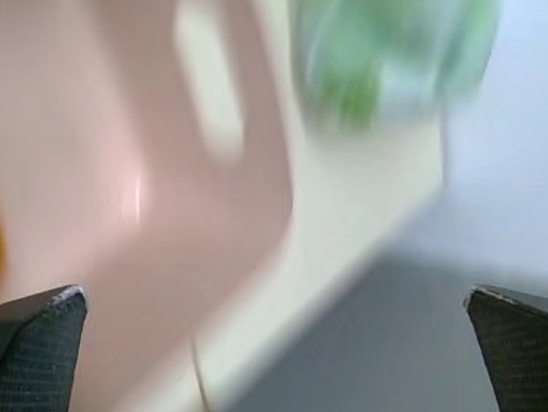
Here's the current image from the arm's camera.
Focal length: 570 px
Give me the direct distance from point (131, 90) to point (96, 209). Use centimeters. about 6.1cm
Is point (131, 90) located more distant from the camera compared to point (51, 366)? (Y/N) Y
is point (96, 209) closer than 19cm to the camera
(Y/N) N
